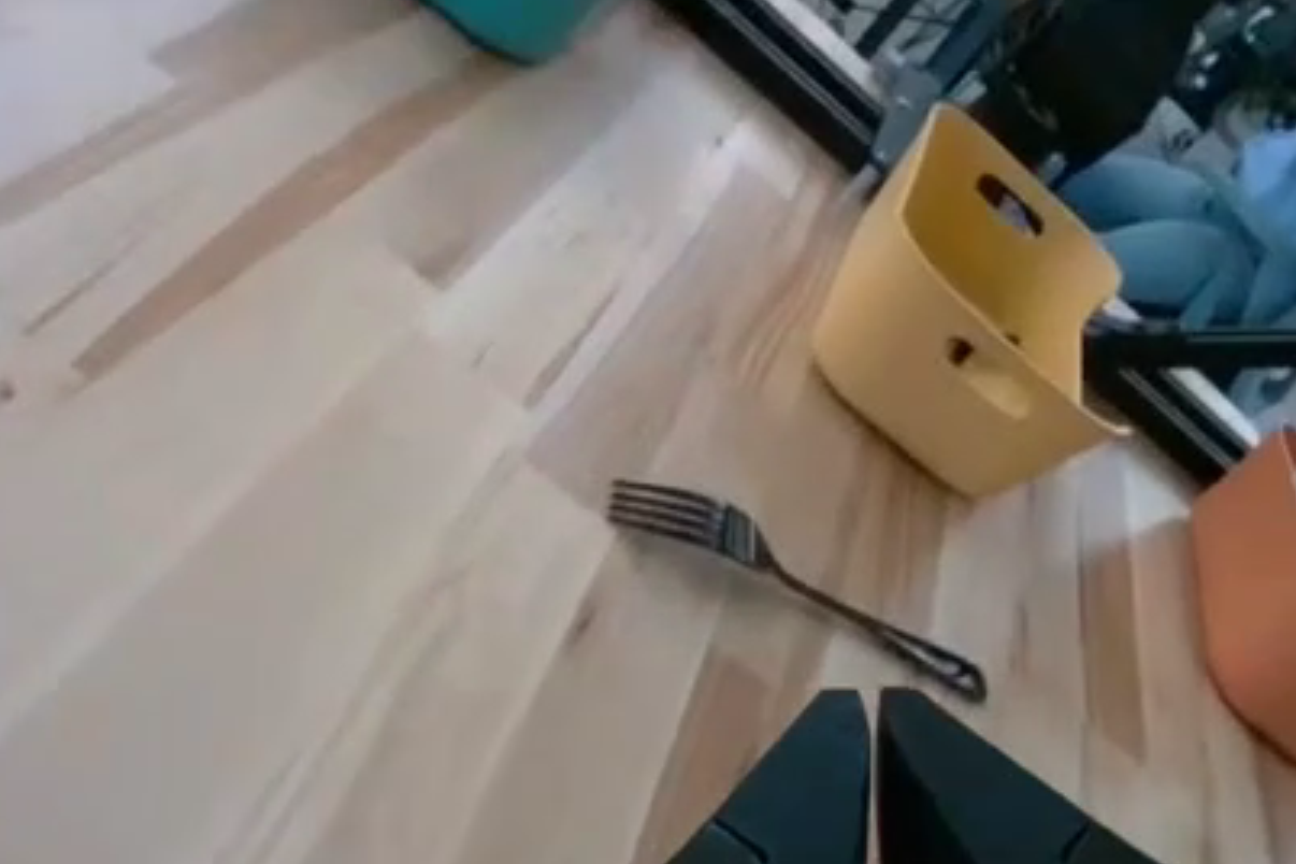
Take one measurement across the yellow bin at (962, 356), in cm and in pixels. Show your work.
True size ~ 14.1 cm
Opposite edges: (861, 220), (1110, 434)
Size in the image = sqrt((1110 - 861)**2 + (434 - 220)**2) = 328 px
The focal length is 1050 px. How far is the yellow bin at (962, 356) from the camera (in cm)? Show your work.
Distance from the camera = focal length * true size / size in the image = 1050 * 14.1 / 328 = 45.1 cm
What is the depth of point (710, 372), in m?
0.428
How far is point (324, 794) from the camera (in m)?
0.239
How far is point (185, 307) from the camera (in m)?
0.287
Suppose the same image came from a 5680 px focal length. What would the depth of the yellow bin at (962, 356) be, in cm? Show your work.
Distance from the camera = focal length * true size / size in the image = 5680 * 14.1 / 328 = 244.2 cm
